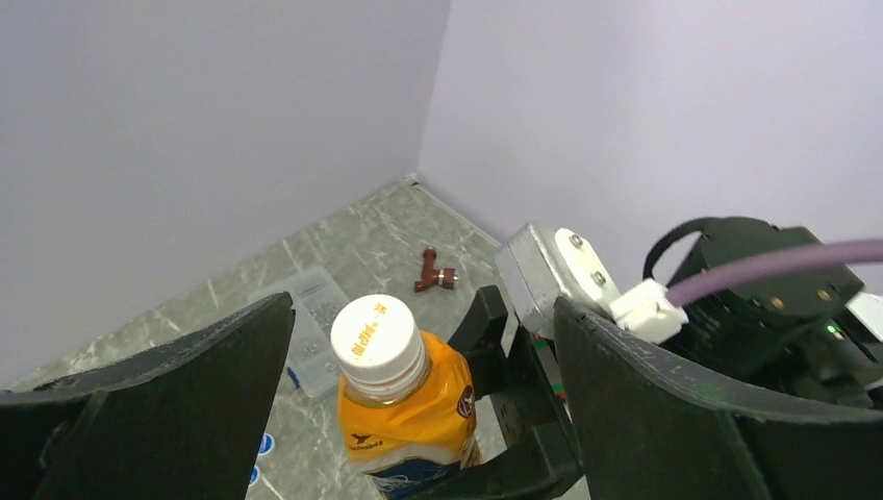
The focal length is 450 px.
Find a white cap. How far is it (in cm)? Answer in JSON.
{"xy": [378, 346], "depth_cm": 15.1}
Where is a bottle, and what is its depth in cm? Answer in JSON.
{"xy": [406, 393], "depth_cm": 16.4}
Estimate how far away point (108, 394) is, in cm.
6.8
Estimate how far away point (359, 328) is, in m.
0.155
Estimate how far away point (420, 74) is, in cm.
88.2
